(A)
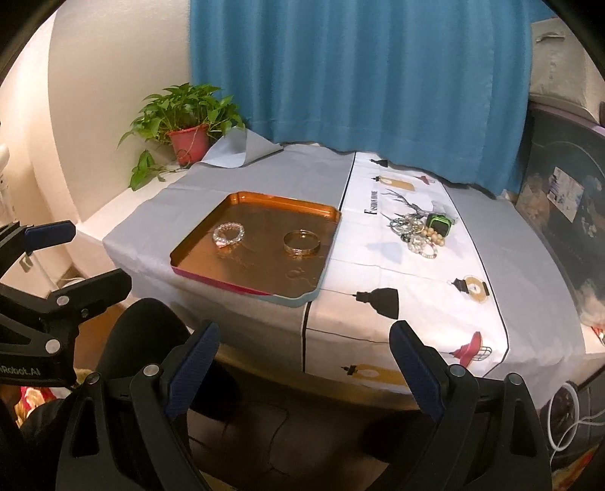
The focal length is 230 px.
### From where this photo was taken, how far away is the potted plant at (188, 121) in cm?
The camera is 61.2 cm from the potted plant at (188, 121).

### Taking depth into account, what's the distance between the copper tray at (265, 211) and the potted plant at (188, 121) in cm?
About 48.9 cm.

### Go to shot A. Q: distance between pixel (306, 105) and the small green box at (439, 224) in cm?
61.9 cm or so.

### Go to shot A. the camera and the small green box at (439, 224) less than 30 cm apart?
No

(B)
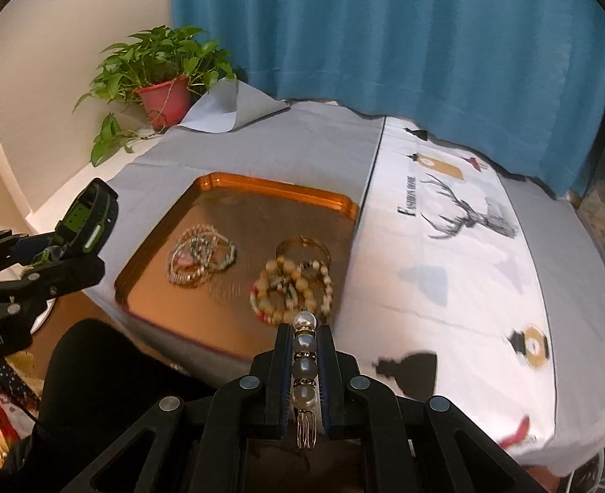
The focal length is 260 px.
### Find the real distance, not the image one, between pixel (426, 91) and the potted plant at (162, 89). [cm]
roughly 64.8 cm

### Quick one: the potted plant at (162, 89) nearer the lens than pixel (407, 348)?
No

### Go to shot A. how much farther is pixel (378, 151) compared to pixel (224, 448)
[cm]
Pixel (378, 151) sits 25.7 cm further back.

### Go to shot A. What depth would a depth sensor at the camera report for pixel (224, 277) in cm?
About 33.6 cm.

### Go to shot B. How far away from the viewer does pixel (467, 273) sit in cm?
29.1 cm from the camera.

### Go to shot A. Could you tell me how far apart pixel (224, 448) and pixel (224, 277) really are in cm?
Roughly 58.9 cm.

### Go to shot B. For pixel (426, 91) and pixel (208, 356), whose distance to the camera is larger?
Pixel (426, 91), I'd say.

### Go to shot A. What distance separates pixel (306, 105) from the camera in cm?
About 71.1 cm.

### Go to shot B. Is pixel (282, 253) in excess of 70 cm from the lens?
No

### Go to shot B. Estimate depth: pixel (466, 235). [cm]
34.4 cm or so.

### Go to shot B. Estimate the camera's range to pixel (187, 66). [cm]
Estimated at 40.7 cm.

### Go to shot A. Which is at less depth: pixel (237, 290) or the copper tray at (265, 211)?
It's pixel (237, 290).

